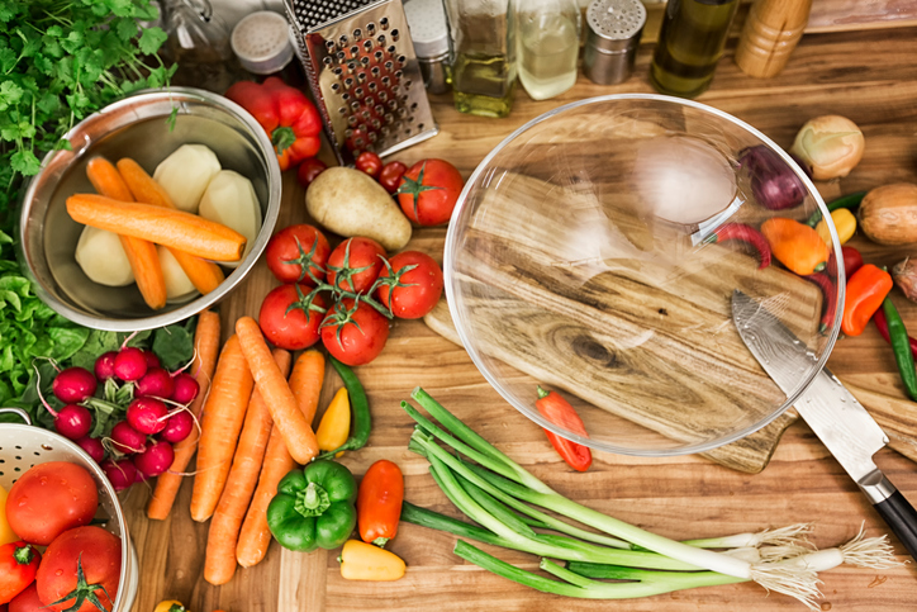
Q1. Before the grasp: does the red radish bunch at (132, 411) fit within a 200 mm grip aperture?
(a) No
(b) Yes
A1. b

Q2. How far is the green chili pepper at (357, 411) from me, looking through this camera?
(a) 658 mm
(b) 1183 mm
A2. a

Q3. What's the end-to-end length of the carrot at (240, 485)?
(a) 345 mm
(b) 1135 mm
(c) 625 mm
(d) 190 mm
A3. d

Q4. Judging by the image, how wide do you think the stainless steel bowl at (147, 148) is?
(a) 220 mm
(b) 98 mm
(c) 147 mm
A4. a

